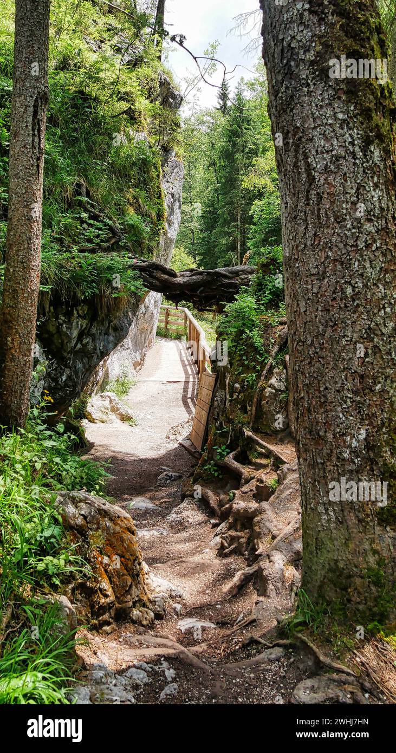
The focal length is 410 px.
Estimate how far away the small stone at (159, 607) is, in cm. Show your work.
Edges: (156, 595), (160, 620)
Actual span: about 19.9 cm
Span in pixels = sqrt((160 - 156)^2 + (620 - 595)^2) = 25 px
Depth = focal length * actual span / span in pixels = 410 * 19.9 / 25 = 326.4 cm
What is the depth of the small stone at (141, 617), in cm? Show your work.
Edges: (130, 616), (154, 616)
Actual span: about 18.3 cm
Span in pixels = 154 - 130 = 24 px
Depth = focal length * actual span / span in pixels = 410 * 18.3 / 24 = 312.6 cm
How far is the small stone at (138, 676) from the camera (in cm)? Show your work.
Edges: (127, 670), (149, 681)
Actual span: about 13.6 cm
Span in pixels = sqrt((149 - 127)^2 + (681 - 670)^2) = 25 px
Depth = focal length * actual span / span in pixels = 410 * 13.6 / 25 = 223.0 cm
